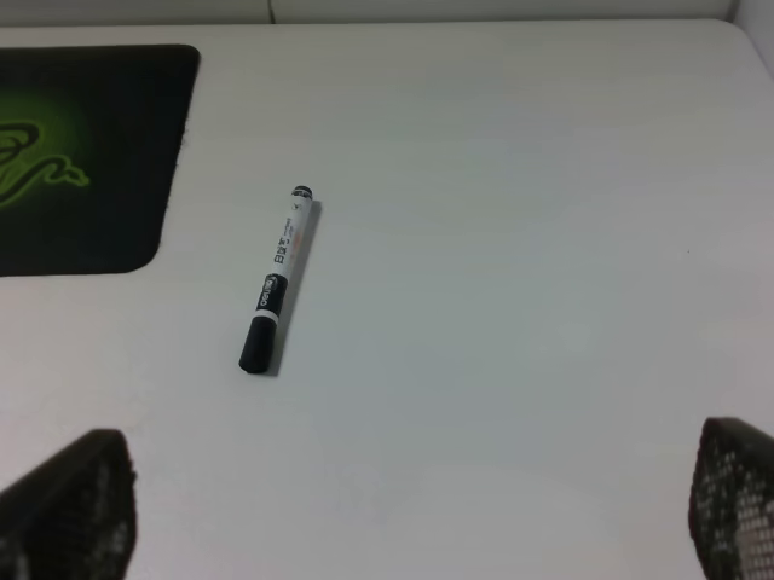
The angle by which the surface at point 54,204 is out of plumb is 88°.
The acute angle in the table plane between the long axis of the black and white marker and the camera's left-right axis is 81°.
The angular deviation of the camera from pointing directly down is 38°.
